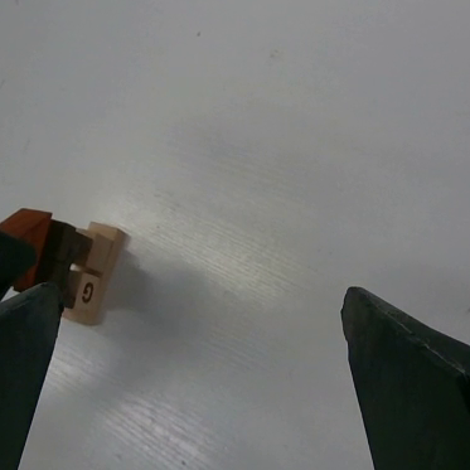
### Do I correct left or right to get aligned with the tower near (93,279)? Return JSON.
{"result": "left"}

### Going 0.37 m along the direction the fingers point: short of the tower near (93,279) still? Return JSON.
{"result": false}

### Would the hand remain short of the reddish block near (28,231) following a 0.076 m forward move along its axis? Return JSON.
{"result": true}

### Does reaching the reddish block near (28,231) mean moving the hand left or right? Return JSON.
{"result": "left"}

